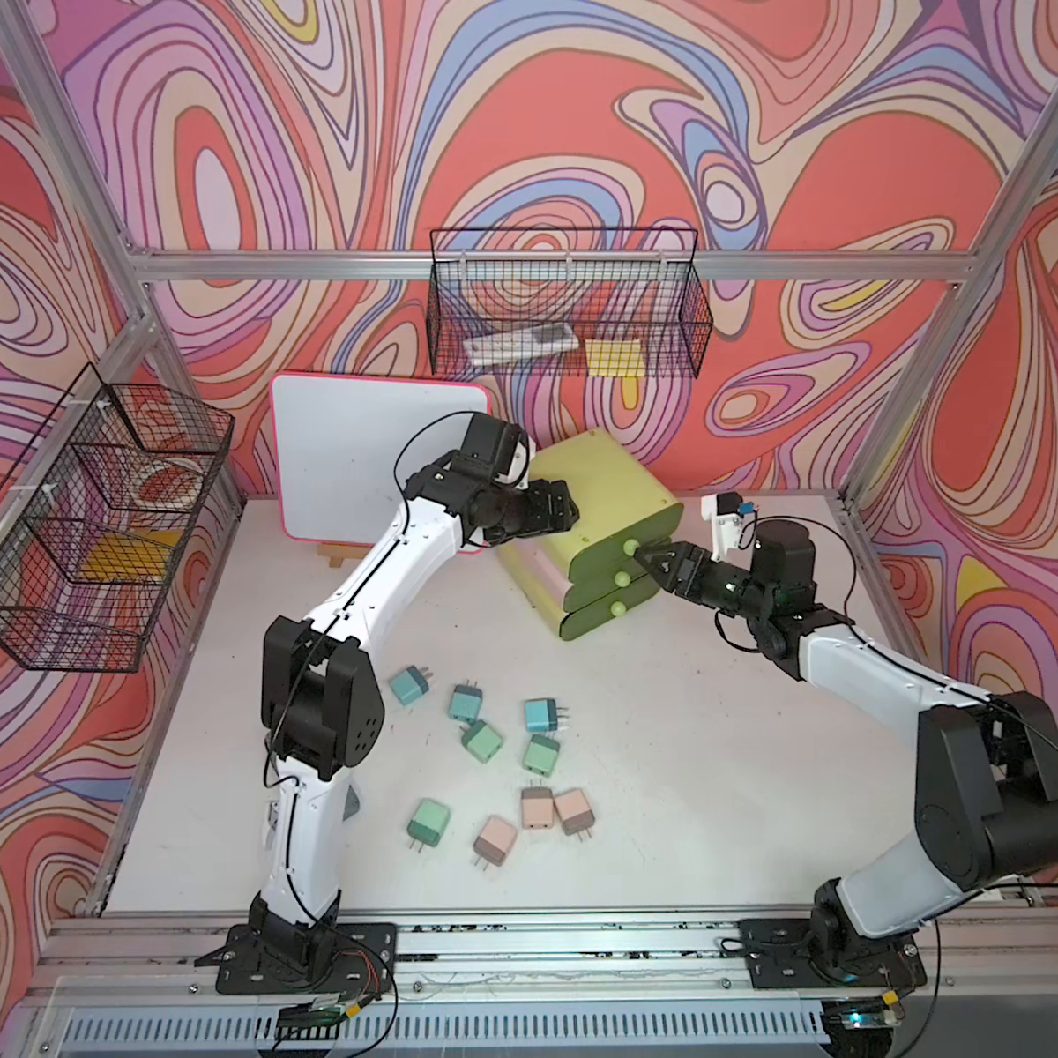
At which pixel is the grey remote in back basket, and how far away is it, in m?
(555, 335), 0.897 m
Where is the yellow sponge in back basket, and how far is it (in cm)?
(606, 352), 92.0 cm
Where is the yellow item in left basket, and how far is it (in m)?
(112, 558), 0.732 m
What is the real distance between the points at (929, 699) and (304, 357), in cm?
95.6
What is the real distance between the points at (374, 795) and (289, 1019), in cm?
25.3
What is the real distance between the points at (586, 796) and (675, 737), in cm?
15.9
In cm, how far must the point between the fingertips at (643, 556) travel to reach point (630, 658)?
21.1
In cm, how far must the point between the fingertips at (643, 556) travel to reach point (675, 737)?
26.8
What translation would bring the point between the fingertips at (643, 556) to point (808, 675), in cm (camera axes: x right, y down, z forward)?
12.3, 12.1, -22.4
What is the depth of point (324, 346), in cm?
102.7
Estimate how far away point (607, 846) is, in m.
0.836
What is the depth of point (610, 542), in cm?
87.1
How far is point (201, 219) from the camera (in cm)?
87.5
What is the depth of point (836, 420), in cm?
114.4
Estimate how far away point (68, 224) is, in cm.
81.1
